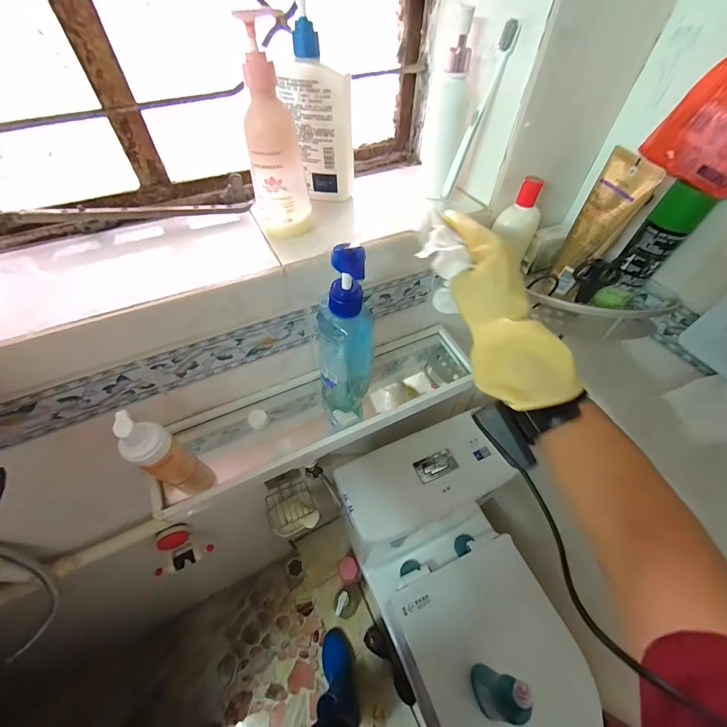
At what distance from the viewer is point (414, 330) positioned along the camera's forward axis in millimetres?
577

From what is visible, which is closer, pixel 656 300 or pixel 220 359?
pixel 220 359

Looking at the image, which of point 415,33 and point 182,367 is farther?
point 415,33

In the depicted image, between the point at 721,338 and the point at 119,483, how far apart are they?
0.975 m

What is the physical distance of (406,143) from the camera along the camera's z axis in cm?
55.6

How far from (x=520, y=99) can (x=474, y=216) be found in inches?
5.24

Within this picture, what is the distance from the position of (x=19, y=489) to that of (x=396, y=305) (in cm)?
66.4

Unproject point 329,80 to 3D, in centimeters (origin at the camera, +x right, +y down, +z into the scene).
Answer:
(-3.8, -31.5, 36.5)

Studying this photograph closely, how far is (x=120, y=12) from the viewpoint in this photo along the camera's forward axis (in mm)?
332

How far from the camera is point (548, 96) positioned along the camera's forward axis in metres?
0.372

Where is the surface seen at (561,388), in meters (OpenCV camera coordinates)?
(0.177, 0.022, 0.293)

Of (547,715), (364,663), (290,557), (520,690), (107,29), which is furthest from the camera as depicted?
(290,557)

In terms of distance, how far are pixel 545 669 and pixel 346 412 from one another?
27.70 inches

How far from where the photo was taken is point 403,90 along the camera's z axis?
50.4cm

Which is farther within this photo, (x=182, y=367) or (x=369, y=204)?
(x=369, y=204)

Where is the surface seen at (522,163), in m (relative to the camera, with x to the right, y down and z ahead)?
(0.206, -0.259, 0.425)

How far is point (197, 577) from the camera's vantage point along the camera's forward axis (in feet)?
4.201

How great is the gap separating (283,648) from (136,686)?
0.502m

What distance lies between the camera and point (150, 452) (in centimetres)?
35.4

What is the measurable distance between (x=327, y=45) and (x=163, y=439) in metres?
0.551

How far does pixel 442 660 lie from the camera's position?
0.751 meters

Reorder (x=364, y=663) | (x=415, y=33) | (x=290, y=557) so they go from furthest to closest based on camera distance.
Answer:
(x=290, y=557)
(x=364, y=663)
(x=415, y=33)

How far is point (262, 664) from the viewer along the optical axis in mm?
1160
